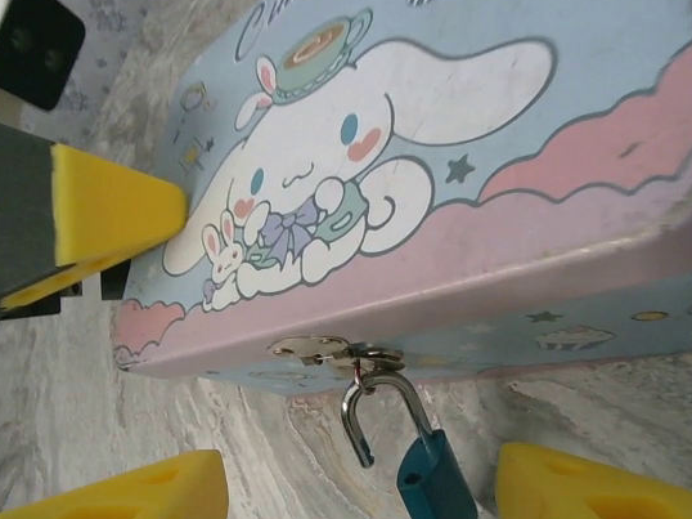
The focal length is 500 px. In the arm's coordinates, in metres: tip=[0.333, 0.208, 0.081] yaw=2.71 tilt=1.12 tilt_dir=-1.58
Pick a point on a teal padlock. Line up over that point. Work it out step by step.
Teal padlock: pixel (437, 501)
Spot straight below the gripper: (446, 484)
Error right in the image ≈ -0.004 m
Error up in the image ≈ -0.003 m
Image right, in the arm's axes = (cos(yaw), sin(yaw)) = (cos(2.71), sin(2.71)) = (-0.908, 0.418)
Image up, in the arm's axes = (-sin(yaw), cos(yaw)) = (-0.418, -0.908)
Move = error right * image right + error up * image up = -0.004 * (-0.908, 0.418) + (-0.003) * (-0.418, -0.908) = (0.005, 0.001) m
New position = tip + move = (0.333, 0.208) + (0.005, 0.001) = (0.338, 0.209) m
Distance to move = sqrt(0.005^2 + 0.001^2) = 0.005 m
Lined up before the move (within 0.02 m)? 0.005 < 0.02, so yes
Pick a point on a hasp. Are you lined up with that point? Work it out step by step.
Hasp: pixel (326, 349)
Spot straight below the gripper: (446, 484)
Error right in the image ≈ -0.010 m
Error up in the image ≈ 0.026 m
Image right, in the arm's axes = (cos(yaw), sin(yaw)) = (cos(2.71), sin(2.71)) = (-0.908, 0.418)
Image up, in the arm's axes = (-sin(yaw), cos(yaw)) = (-0.418, -0.908)
Move = error right * image right + error up * image up = -0.010 * (-0.908, 0.418) + 0.026 * (-0.418, -0.908) = (-0.002, -0.028) m
New position = tip + move = (0.333, 0.208) + (-0.002, -0.028) = (0.331, 0.180) m
Distance to move = sqrt((-0.002)^2 + (-0.028)^2) = 0.028 m
Lined up (within 0.02 m)? 0.028 >= 0.02, so no
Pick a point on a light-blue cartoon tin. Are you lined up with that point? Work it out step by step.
Light-blue cartoon tin: pixel (482, 125)
Spot straight below the gripper: (446, 484)
Error right in the image ≈ 0.041 m
Error up in the image ≈ 0.047 m
Image right, in the arm's axes = (cos(yaw), sin(yaw)) = (cos(2.71), sin(2.71)) = (-0.908, 0.418)
Image up, in the arm's axes = (-sin(yaw), cos(yaw)) = (-0.418, -0.908)
Move = error right * image right + error up * image up = 0.041 * (-0.908, 0.418) + 0.047 * (-0.418, -0.908) = (-0.057, -0.026) m
New position = tip + move = (0.333, 0.208) + (-0.057, -0.026) = (0.276, 0.182) m
Distance to move = sqrt((-0.057)^2 + (-0.026)^2) = 0.063 m
Lined up (within 0.02 m)? 0.063 >= 0.02, so no
